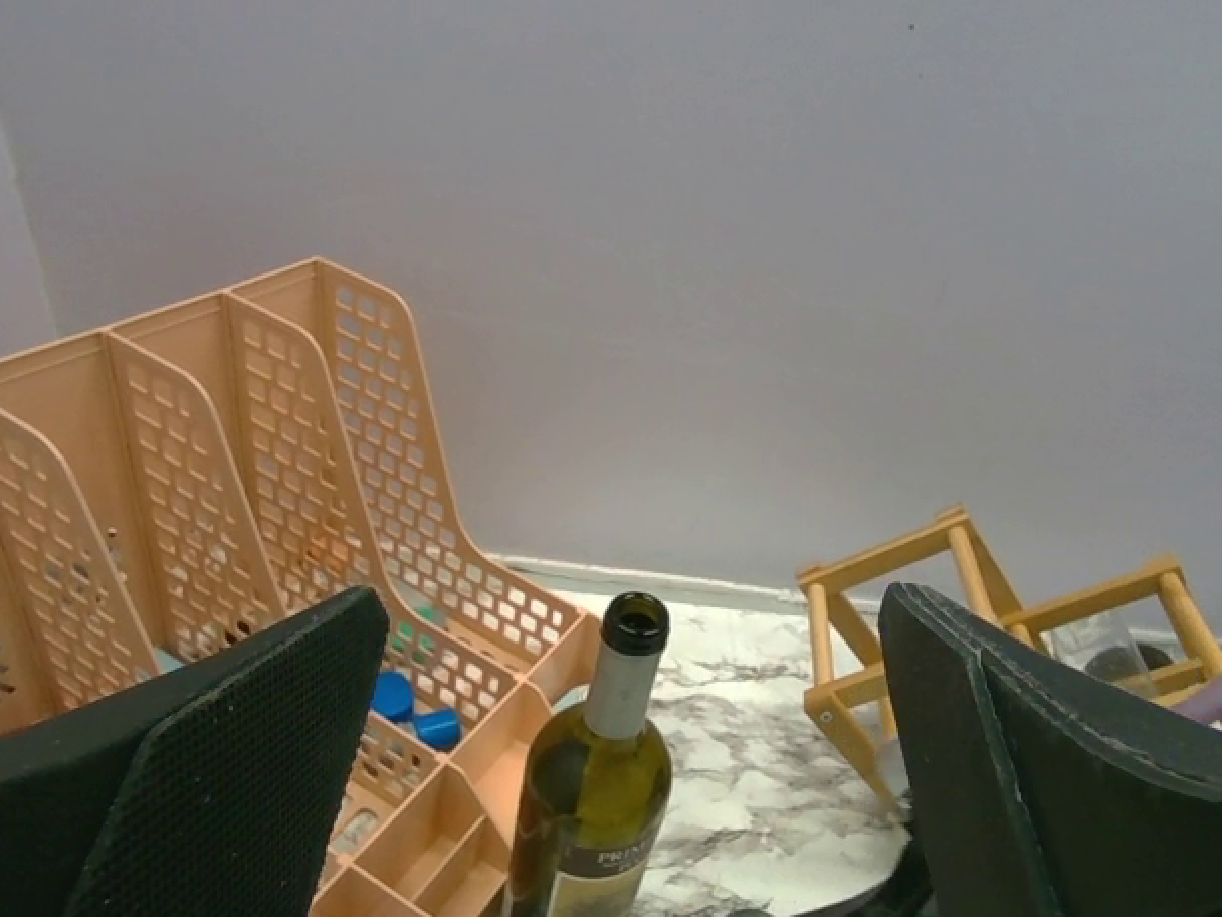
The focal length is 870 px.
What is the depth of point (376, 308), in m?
0.601
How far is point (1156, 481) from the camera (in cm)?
80.5
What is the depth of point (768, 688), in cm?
74.4
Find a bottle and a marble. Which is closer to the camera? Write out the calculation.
Bottle: at (597, 773), depth ~ 40.1 cm
Marble: at (780, 839), depth ~ 62.9 cm
Compare the depths: 40.1 < 62.9
Closer: bottle
